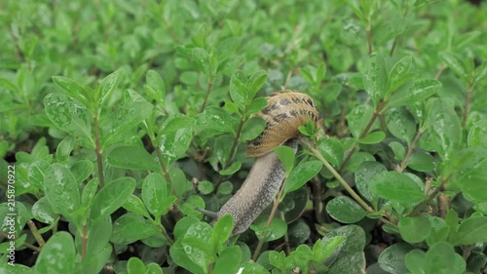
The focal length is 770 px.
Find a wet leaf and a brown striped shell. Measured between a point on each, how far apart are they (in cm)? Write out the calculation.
Wet leaf: at (345, 210), depth ≈ 29.0 cm
Brown striped shell: at (281, 120), depth ≈ 32.6 cm
Difference across the image ≈ 4.1 cm
Depth difference = 32.6 - 29.0 = 3.6 cm
Straight-line distance = √(difference across the image² + depth difference²) = √(4.1² + 3.6²) = 5.5 cm
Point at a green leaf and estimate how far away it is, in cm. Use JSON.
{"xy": [444, 127], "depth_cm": 25.2}
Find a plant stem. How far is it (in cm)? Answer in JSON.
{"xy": [342, 180], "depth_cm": 28.7}
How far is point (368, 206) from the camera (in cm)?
29.1
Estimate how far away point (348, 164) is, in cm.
31.2
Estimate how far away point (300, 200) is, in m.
0.31
